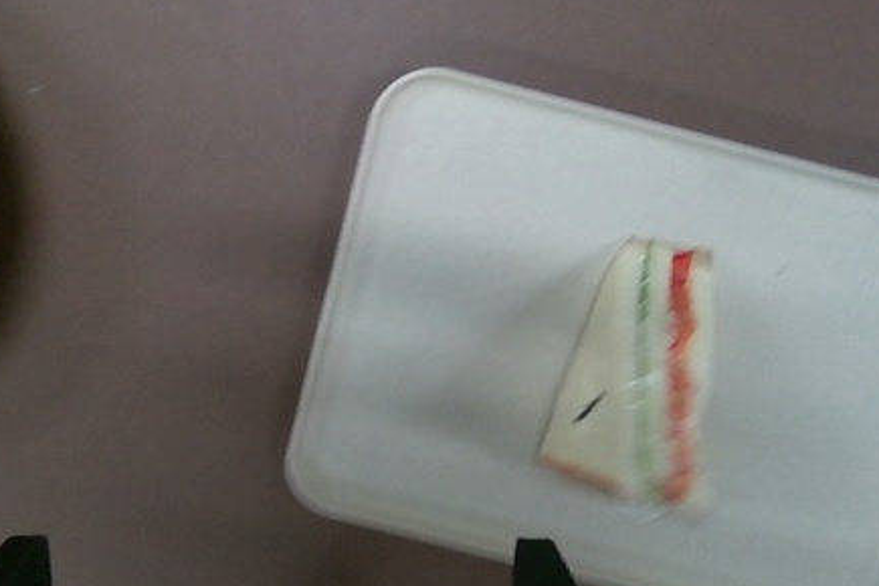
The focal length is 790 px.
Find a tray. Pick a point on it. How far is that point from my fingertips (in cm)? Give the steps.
Where the fingertips would meet: at (288, 546), depth ≈ 16.3 cm
Tray: at (496, 194), depth ≈ 43.3 cm
Ahead = object depth - fingertip depth = 43.3 - 16.3 = 27.0 cm
Right of the fingertips ≈ 9.5 cm
Down from the fingertips ≈ -10.8 cm
Distance = √(ahead² + right² + down²) = √(27.0² + 9.5² + (-10.8)²) = 30.6 cm
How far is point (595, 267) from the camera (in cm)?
43.9
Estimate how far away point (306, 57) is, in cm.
42.5
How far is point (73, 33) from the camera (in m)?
0.430
